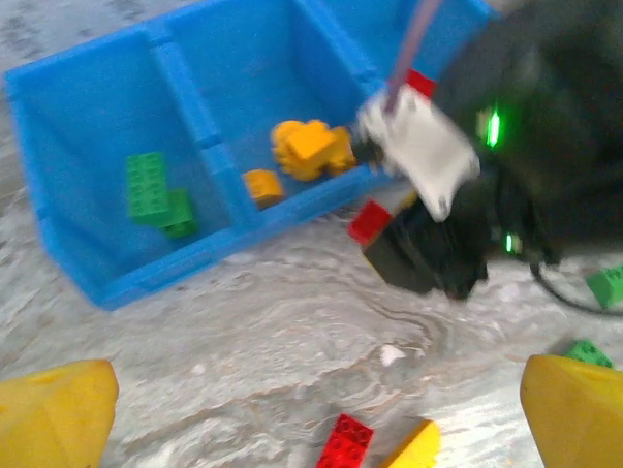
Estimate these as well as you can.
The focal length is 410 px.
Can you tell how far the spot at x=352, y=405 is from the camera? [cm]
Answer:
~36.3 cm
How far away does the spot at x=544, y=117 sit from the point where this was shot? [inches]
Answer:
~5.6 in
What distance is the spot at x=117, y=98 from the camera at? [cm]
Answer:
~44.6 cm
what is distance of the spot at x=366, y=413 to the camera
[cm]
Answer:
~36.0 cm
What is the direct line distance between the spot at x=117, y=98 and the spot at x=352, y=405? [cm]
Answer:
~40.5 cm
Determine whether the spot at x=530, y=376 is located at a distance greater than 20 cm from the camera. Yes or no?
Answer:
No
